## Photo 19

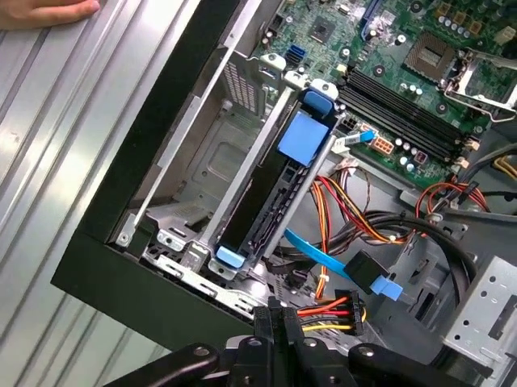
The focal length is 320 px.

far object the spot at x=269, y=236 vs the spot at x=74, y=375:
The spot at x=74, y=375
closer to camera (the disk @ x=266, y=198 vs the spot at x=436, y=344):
The disk @ x=266, y=198
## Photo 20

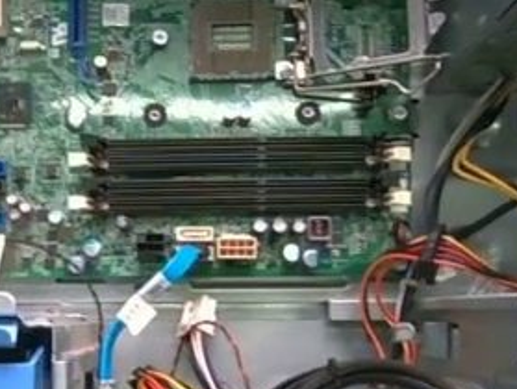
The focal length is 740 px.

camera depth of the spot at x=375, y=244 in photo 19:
12.5 inches
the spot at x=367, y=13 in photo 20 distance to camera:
15.0 inches
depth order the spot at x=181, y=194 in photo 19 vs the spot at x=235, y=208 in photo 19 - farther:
The spot at x=181, y=194 in photo 19
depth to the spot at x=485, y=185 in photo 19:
13.2 inches
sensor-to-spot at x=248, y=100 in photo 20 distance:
14.6 inches
